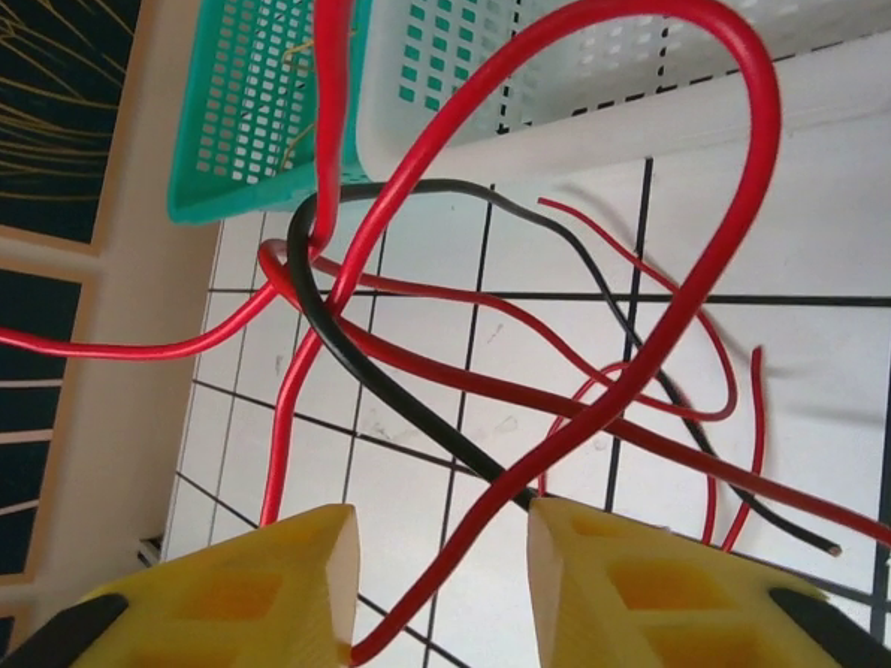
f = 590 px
the white basket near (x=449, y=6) horizontal offset from tool tip: Right 0.8 cm.
fingertip approach distance the white basket: 26.7 cm.
